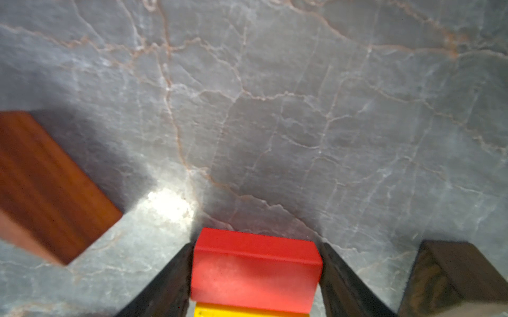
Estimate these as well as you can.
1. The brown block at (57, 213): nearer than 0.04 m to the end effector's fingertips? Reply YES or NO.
NO
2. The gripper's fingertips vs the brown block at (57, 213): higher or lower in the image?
lower
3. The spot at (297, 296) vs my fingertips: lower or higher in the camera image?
lower
